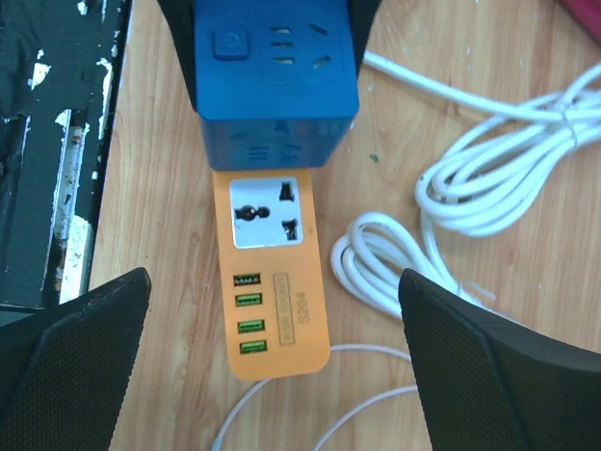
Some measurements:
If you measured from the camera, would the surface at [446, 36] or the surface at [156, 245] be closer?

the surface at [156, 245]

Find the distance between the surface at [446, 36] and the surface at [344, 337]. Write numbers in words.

two hundred four millimetres

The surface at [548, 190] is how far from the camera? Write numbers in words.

two hundred eighty-six millimetres

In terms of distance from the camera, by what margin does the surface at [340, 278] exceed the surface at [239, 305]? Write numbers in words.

fifty millimetres

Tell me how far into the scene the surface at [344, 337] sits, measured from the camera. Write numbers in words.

two hundred fifty-six millimetres

